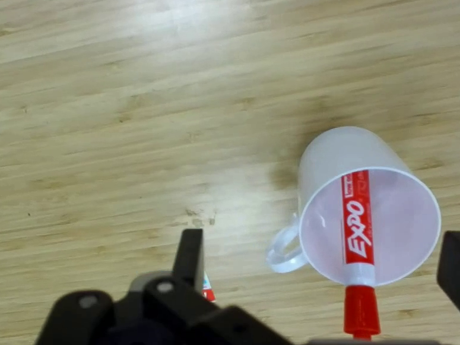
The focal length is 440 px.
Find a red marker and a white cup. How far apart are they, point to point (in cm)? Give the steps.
Red marker: pixel (359, 316), depth ~ 22.5 cm
White cup: pixel (346, 150), depth ~ 24.7 cm
Gap in the image plane ~ 8.8 cm
Depth gap = 24.7 - 22.5 = 2.2 cm
Distance = sqrt(gap in the image plane**2 + depth gap**2) = sqrt(8.8**2 + 2.2**2) = 9.1 cm
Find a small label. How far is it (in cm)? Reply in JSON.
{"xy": [357, 214], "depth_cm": 24.2}
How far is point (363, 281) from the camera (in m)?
0.231
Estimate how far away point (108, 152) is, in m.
0.315
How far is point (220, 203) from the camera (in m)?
0.327
